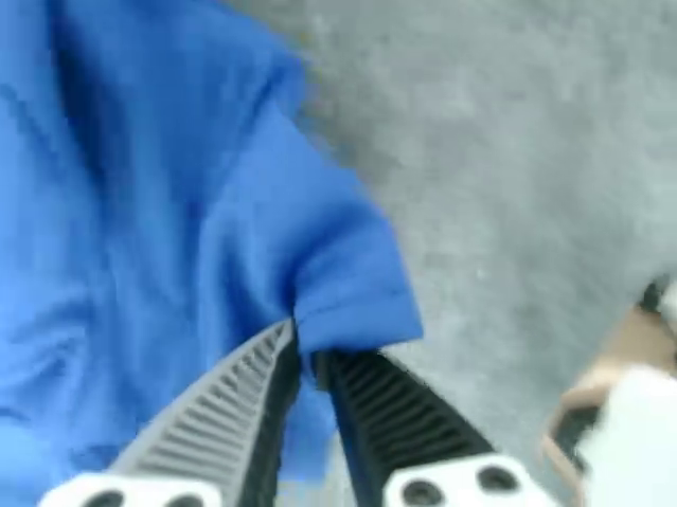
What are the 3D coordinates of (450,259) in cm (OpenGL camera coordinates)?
(3.4, -0.2, -14.5)

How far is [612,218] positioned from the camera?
0.141 meters

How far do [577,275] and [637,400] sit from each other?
0.128 feet

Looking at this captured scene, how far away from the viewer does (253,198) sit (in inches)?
5.00

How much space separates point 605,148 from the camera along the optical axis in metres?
0.137

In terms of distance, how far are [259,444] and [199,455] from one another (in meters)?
0.010

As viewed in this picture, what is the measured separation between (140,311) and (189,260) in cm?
2.2

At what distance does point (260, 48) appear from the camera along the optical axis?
0.121m

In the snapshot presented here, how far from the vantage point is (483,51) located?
5.17 inches

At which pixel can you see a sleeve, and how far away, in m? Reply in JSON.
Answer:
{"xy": [350, 286], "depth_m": 0.121}

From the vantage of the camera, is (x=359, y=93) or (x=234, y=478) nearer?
(x=234, y=478)

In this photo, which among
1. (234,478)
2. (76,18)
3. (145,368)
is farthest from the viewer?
(145,368)

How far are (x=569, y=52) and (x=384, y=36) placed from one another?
0.051 meters

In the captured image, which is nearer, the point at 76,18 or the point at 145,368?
the point at 76,18

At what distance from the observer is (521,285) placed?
14.7cm

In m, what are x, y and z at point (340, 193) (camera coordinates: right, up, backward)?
(0.001, 0.016, -0.123)

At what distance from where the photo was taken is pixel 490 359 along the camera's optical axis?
6.09 inches

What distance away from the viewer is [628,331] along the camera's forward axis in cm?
15.1
